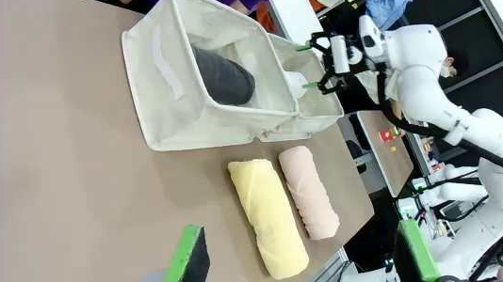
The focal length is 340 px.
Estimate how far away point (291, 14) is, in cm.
141.2
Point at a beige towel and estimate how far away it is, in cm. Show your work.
Position in the image: (308, 201)
Opposite edges: (290, 149), (328, 238)
Apparent size = √((328 - 290)² + (238 - 149)²) = 97 px
True size ≈ 21.6 cm
Distance = focal length × true size / apparent size = 340 × 21.6 / 97 = 75.7 cm
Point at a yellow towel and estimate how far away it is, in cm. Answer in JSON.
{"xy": [270, 221], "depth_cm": 56.9}
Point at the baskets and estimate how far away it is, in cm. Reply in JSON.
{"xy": [184, 93], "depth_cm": 44.8}
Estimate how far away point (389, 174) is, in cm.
203.6
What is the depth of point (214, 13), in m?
0.580
